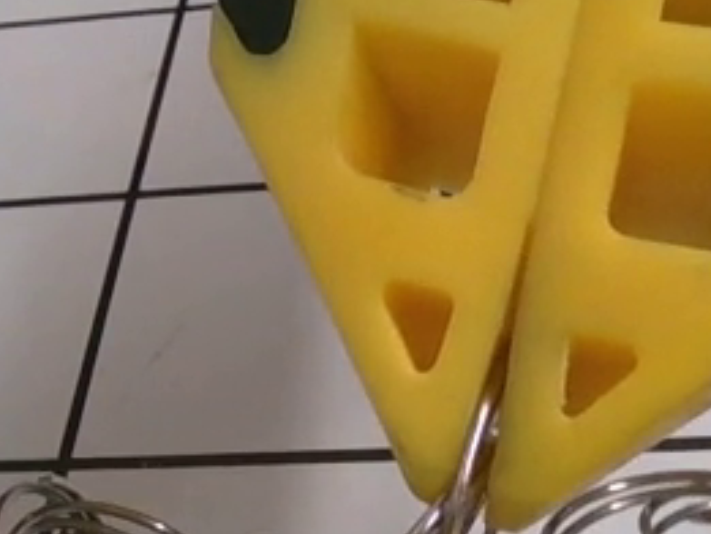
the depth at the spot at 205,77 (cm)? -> 38.2 cm
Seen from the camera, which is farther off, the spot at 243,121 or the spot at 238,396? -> the spot at 238,396
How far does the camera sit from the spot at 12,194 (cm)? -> 35.4 cm
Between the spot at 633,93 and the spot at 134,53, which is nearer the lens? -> the spot at 633,93
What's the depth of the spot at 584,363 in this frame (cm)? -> 7.6 cm
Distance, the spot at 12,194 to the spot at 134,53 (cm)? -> 7.6 cm
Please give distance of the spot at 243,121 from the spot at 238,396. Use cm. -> 21.2 cm
